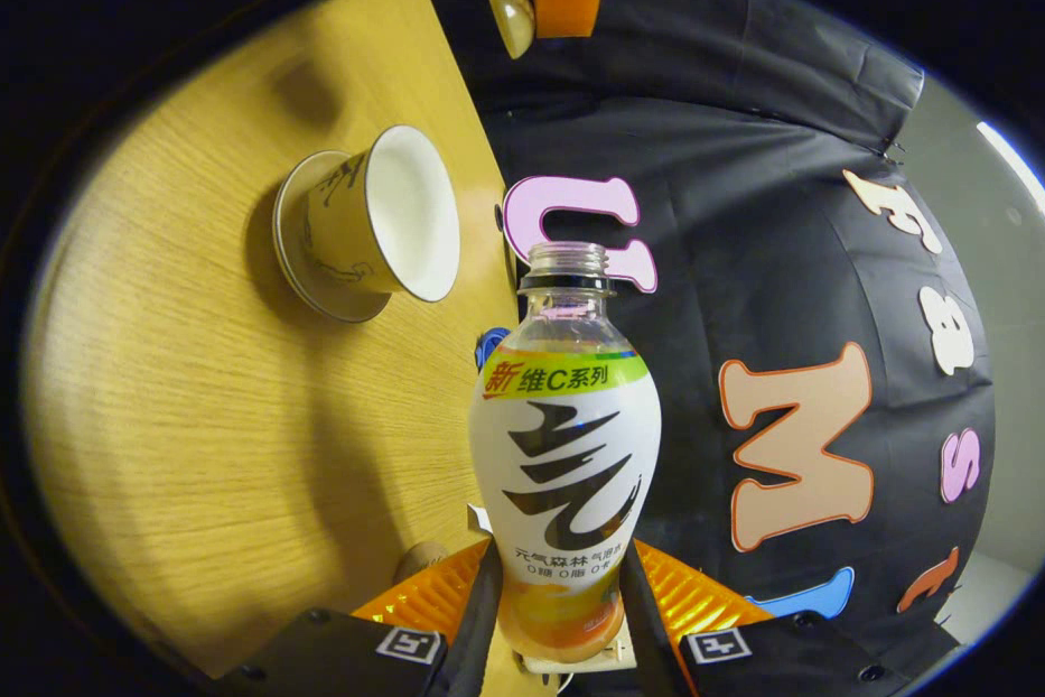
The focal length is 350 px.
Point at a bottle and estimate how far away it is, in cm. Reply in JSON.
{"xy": [567, 397], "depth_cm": 8.9}
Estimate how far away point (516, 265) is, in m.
0.644
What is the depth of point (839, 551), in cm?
46.3
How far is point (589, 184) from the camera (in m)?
0.577
